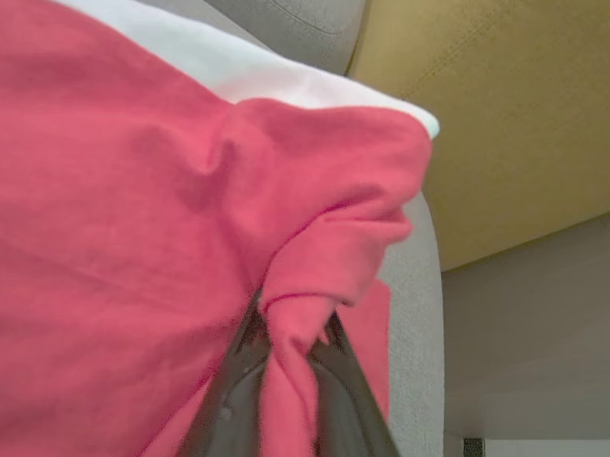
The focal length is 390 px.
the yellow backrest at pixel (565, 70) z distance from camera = 12.7 inches
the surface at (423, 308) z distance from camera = 11.3 inches
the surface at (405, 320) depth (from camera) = 10.3 inches
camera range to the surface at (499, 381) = 19.2 inches
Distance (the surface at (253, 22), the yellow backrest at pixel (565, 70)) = 10.6 inches
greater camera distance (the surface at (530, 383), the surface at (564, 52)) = the surface at (530, 383)
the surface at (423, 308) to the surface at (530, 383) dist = 11.1 inches
